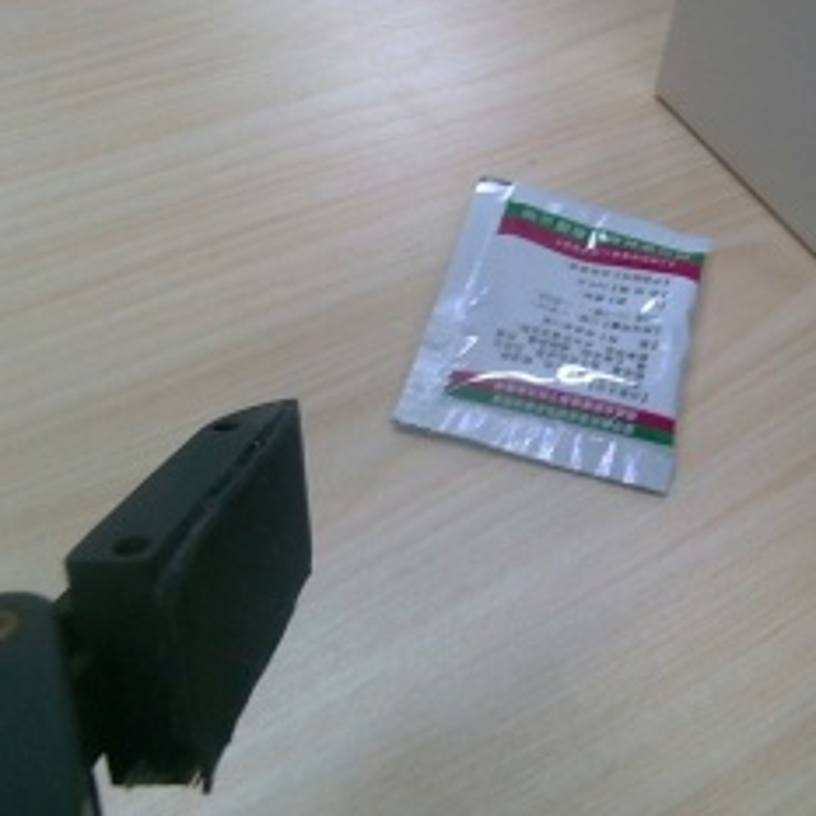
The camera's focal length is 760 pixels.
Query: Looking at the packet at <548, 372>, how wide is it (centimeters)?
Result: Maybe 6.8 centimeters.
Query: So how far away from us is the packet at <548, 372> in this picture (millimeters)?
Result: About 196 millimeters.
